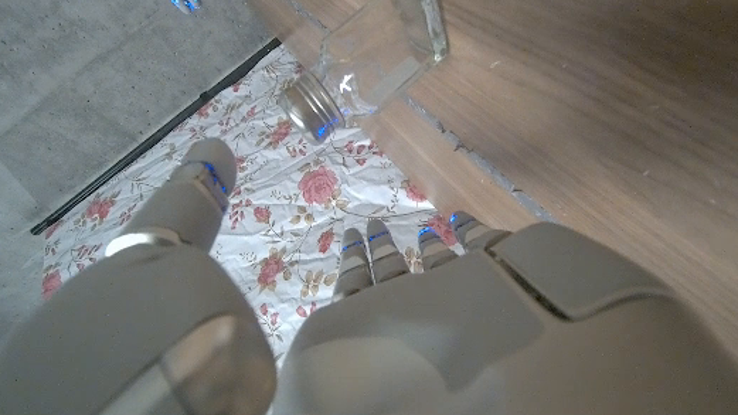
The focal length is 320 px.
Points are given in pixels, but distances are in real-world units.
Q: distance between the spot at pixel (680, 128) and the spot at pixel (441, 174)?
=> Approximately 0.274 metres.
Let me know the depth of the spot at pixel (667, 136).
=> Roughly 0.106 metres.
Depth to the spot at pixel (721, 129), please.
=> 0.091 metres.
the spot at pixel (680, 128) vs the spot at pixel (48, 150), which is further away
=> The spot at pixel (48, 150) lies farther out.
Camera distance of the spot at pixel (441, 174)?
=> Close to 0.374 metres.
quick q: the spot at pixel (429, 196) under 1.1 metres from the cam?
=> yes
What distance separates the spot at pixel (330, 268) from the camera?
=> 0.547 metres or so.
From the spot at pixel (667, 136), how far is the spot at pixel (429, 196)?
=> I get 0.406 metres.
